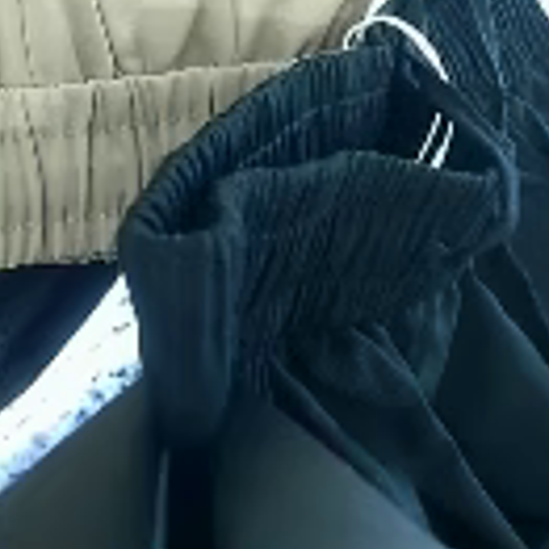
(1) Which of these two is further from the camera: pixel (119, 341), pixel (23, 123)?
Solution: The farther one is pixel (119, 341).
(2) How far are pixel (165, 31) and pixel (119, 98) from each other (cm)?
Solution: 2.4 cm
(3) please estimate depth for pixel (31, 182)
(in cm)
Solution: That's 28.3 cm.
(4) Say how far pixel (31, 182) is from pixel (2, 257). (in cm)
Solution: Somewhere around 2.4 cm.
(5) In this picture, how far from the camera is pixel (39, 186) (cm)?
Solution: The depth is 28.5 cm.
(6) Where along the depth axis is pixel (2, 257), counting from the camera (cm)?
Solution: About 28.8 cm.
